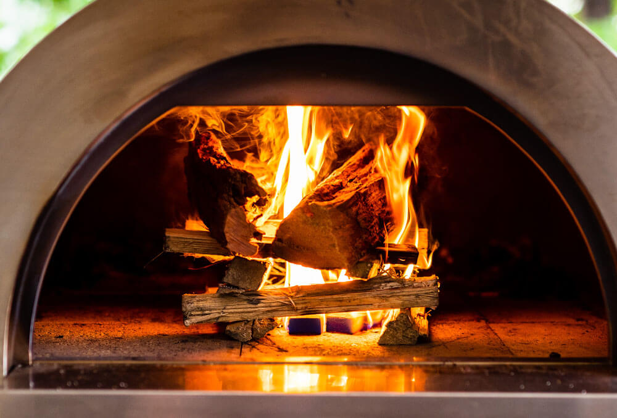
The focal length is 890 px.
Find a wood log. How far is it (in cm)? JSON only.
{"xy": [311, 299], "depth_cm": 85.6}
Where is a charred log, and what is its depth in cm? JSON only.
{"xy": [338, 217], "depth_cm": 83.3}
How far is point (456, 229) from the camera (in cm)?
107.1
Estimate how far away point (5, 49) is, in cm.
83.5
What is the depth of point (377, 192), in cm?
86.8
